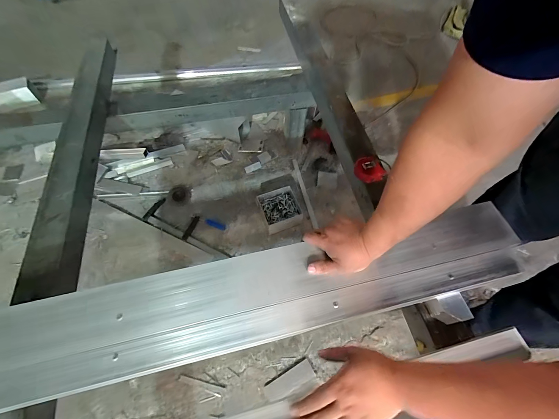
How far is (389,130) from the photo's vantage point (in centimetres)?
157.5

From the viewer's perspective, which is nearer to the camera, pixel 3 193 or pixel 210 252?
pixel 210 252

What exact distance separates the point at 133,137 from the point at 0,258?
2.398ft

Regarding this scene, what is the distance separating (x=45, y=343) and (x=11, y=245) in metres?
0.929

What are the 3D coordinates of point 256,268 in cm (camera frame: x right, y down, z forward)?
(-4.1, 10.8, 48.2)

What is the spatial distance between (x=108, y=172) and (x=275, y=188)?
2.509 feet

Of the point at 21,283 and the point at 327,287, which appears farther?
the point at 21,283

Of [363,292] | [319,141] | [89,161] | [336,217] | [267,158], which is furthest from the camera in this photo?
[319,141]

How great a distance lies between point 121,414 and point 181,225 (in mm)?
643

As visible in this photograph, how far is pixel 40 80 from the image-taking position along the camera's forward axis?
1.445 meters

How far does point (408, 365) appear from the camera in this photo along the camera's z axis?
0.353 meters

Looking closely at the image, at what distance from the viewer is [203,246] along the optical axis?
1.067m

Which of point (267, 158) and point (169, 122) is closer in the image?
point (169, 122)

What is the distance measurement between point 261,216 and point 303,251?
0.632 m

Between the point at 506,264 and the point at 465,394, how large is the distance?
1.044 ft

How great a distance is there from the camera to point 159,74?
1.562 metres

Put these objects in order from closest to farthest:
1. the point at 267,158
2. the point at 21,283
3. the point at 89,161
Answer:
the point at 21,283 < the point at 89,161 < the point at 267,158

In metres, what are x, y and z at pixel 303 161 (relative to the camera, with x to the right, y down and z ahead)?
(0.119, -0.243, 1.349)

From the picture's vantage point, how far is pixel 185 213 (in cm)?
115.4

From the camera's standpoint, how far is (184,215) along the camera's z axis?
1150mm

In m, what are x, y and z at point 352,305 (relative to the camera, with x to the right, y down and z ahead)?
(0.125, 0.164, 0.456)

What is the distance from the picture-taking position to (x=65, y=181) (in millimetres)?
710

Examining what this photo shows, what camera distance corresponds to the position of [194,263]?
105.4 centimetres
